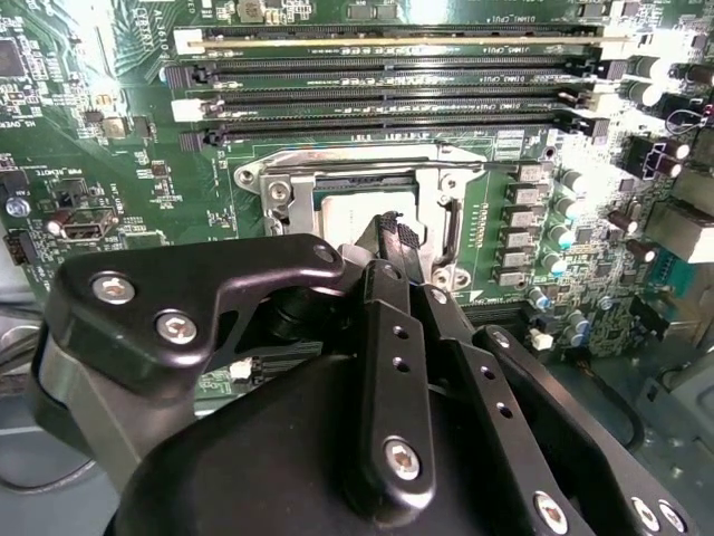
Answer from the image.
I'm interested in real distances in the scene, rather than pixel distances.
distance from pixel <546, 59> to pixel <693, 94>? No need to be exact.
7 centimeters
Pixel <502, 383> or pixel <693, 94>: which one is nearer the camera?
Pixel <502, 383>
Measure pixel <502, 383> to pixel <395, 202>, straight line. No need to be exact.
10 centimeters
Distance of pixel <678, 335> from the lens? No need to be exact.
22 centimeters
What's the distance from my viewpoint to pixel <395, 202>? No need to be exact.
18 centimeters
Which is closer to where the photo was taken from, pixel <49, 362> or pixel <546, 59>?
Pixel <49, 362>
